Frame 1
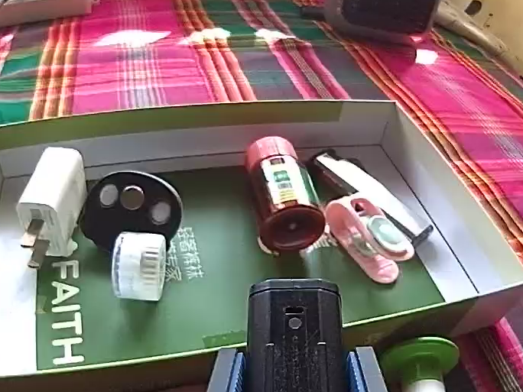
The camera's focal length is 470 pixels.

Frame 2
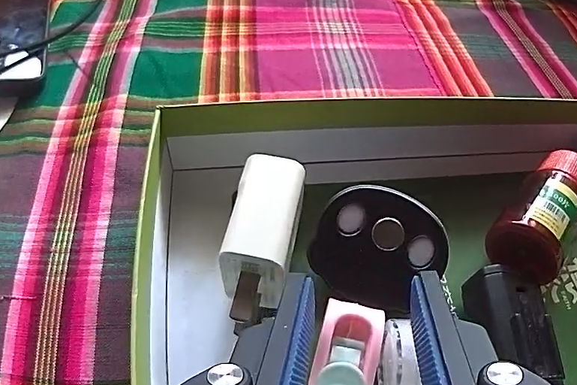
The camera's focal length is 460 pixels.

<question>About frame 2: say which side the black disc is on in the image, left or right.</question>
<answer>right</answer>
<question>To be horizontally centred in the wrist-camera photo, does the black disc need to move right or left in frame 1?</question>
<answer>right</answer>
